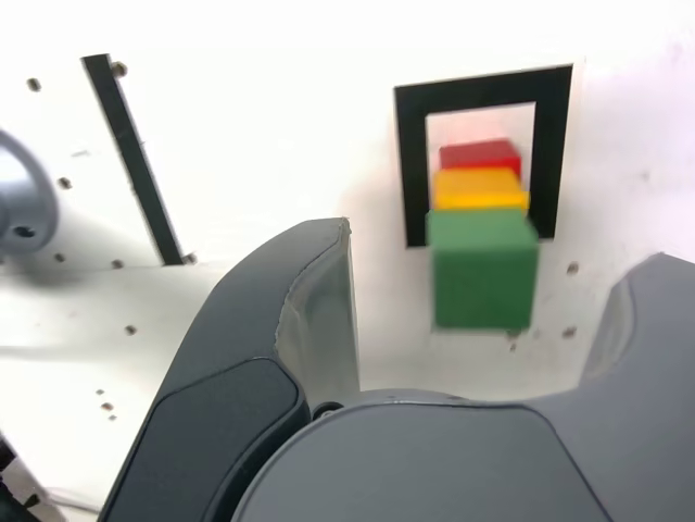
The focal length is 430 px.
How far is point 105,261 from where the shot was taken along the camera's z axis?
13.26 inches

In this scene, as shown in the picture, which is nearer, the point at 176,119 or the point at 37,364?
the point at 176,119

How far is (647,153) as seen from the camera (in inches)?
9.65

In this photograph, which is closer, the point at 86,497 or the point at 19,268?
the point at 19,268

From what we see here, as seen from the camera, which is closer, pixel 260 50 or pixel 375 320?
pixel 260 50

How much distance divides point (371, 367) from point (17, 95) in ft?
1.048

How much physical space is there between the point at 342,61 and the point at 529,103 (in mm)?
110

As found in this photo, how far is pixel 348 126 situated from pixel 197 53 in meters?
0.100

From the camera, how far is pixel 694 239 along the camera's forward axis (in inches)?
10.48

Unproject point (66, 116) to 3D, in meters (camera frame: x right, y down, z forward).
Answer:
(-0.187, -0.097, 0.282)

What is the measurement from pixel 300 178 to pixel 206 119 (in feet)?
0.230

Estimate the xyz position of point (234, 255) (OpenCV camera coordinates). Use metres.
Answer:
(-0.083, -0.005, 0.318)

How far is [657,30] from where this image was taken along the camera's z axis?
0.710ft

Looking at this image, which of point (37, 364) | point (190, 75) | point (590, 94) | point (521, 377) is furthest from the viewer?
point (37, 364)

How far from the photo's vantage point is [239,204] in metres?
0.297

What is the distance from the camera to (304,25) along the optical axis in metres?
0.237

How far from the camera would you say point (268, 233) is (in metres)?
0.305

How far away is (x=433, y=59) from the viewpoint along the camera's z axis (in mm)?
237

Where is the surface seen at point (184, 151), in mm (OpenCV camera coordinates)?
(-107, -74, 283)

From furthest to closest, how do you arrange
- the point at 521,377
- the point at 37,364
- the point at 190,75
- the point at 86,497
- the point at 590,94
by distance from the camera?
the point at 86,497 > the point at 37,364 > the point at 521,377 > the point at 190,75 > the point at 590,94

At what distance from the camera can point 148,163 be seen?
0.291 metres

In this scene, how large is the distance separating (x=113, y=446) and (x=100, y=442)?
0.015 m

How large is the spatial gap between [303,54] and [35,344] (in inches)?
14.42
